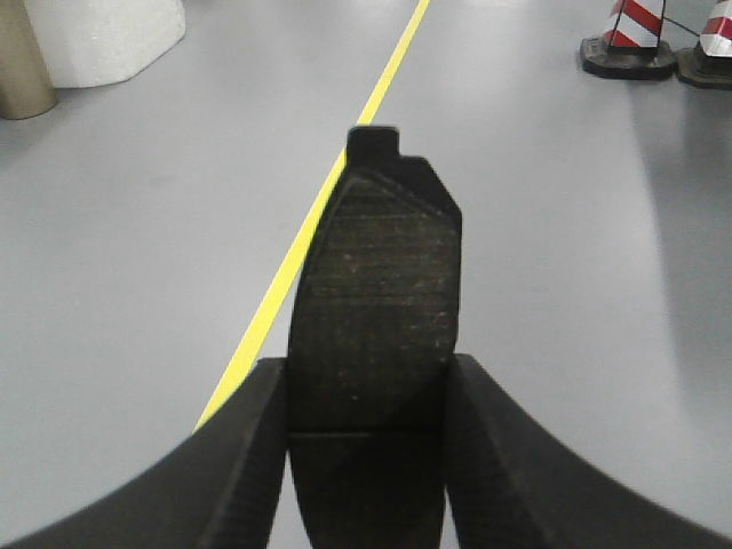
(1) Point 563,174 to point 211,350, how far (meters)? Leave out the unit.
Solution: 1.29
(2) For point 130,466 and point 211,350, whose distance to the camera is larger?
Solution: point 211,350
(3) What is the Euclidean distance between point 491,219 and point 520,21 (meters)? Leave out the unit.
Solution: 1.74
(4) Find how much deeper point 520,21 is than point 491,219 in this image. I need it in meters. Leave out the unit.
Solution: 1.25
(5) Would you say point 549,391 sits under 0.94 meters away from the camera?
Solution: no
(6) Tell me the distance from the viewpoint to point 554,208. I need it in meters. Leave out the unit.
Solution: 1.80
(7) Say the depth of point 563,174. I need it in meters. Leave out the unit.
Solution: 1.94
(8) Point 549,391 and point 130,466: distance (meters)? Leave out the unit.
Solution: 0.92
